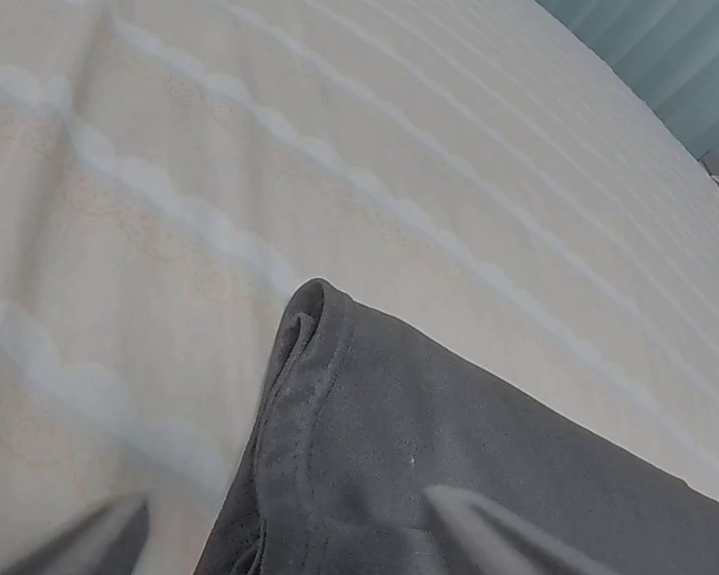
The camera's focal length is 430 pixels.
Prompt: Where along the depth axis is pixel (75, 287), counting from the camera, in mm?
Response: About 118 millimeters.

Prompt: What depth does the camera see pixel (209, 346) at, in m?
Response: I'd say 0.14 meters.

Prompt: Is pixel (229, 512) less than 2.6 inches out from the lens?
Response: no

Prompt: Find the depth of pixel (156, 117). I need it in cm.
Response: About 17 centimeters from the camera.

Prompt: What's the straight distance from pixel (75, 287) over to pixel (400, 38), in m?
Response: That's roughly 0.33 meters.

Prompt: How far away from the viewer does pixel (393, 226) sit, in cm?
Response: Estimated at 21 centimeters.

